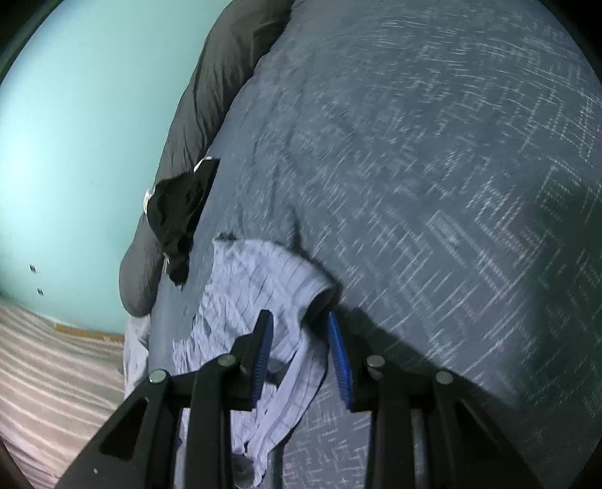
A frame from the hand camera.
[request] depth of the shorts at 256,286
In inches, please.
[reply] 7.9 inches
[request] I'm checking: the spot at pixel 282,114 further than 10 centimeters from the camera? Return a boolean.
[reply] true
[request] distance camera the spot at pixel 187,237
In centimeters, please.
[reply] 53.0 centimeters
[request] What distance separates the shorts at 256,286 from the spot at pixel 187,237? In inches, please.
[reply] 16.4 inches
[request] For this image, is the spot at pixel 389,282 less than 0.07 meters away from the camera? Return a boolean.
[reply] false
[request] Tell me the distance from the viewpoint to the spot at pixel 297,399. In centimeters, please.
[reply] 13.9 centimeters
